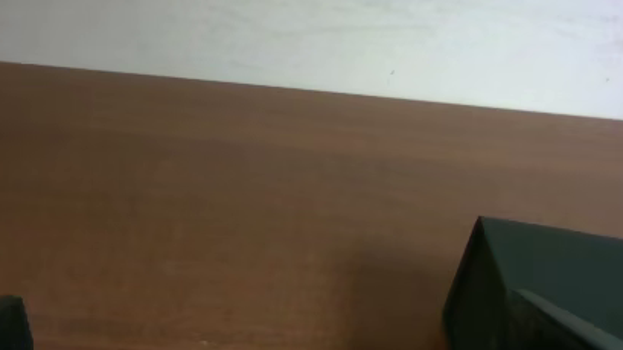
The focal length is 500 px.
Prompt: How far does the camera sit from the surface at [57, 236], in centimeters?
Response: 34.5

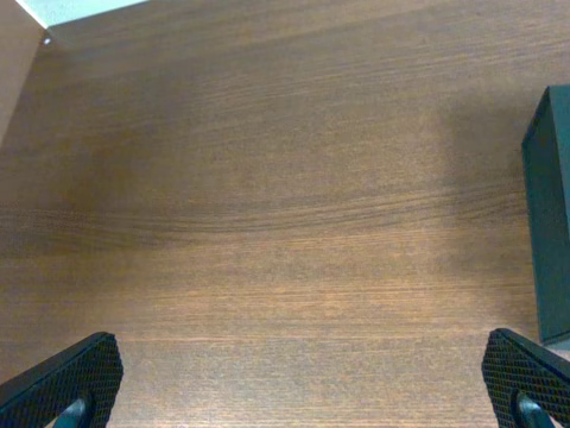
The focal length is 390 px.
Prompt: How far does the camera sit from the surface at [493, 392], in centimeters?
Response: 9.0

